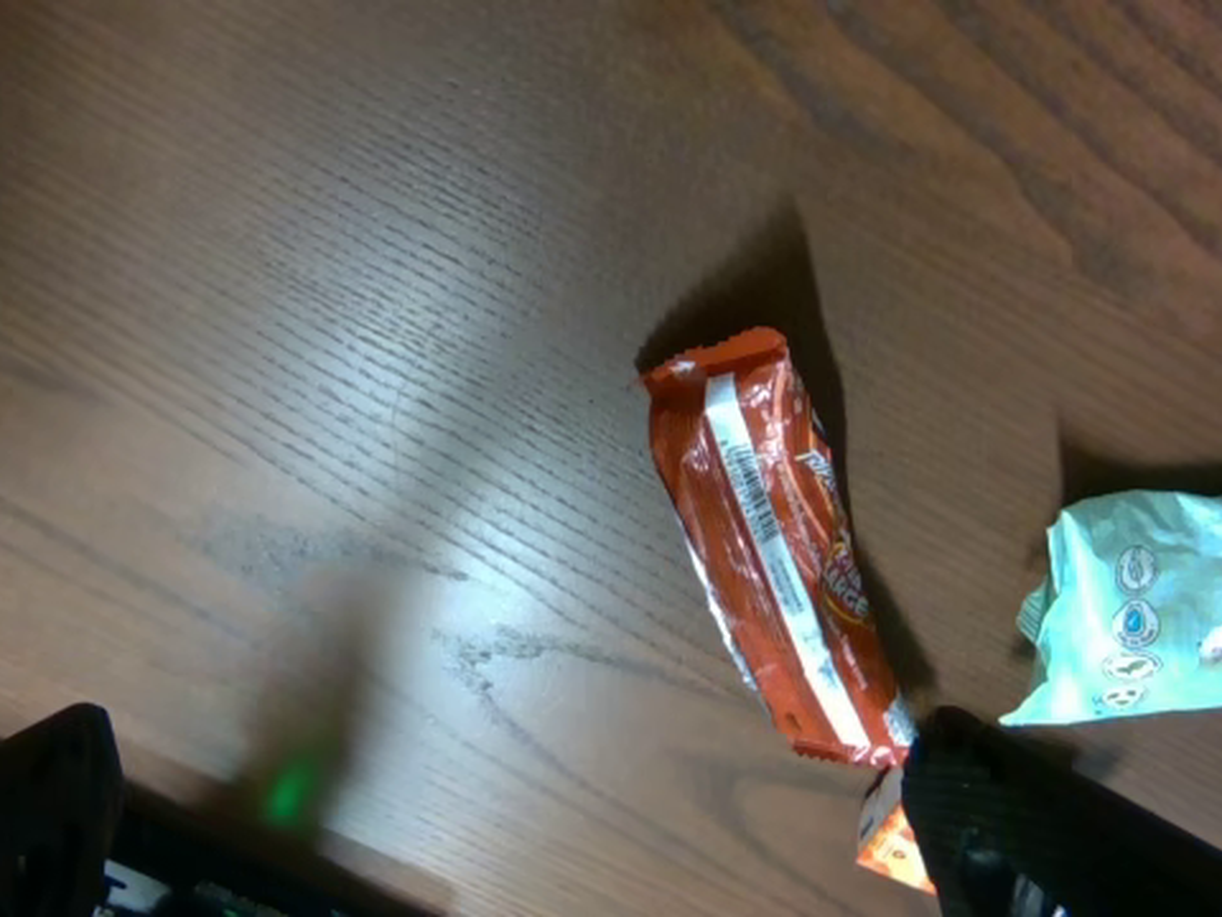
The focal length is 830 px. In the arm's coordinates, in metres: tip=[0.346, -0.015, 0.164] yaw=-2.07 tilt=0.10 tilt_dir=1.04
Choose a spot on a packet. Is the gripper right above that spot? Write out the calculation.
Packet: pixel (737, 436)
Spot straight below the gripper: (566, 318)
Error right in the image ≈ 0.050 m
Error up in the image ≈ -0.024 m
Image right, in the arm's axes = (cos(yaw), sin(yaw)) = (cos(-2.07), sin(-2.07)) = (-0.479, -0.878)
Image up, in the arm's axes = (-sin(yaw), cos(yaw)) = (0.878, -0.479)
Move = error right · image right + error up · image up = 0.050 · (-0.479, -0.878) + (-0.024) · (0.878, -0.479) = (-0.045, -0.032) m
Goal = tip + move = (0.346, -0.015) + (-0.045, -0.032) = (0.301, -0.047) m
Distance to move = √((-0.045)² + (-0.032)²) = 0.055 m
Lined up (within 0.02 m)? 0.055 ≥ 0.02, so no
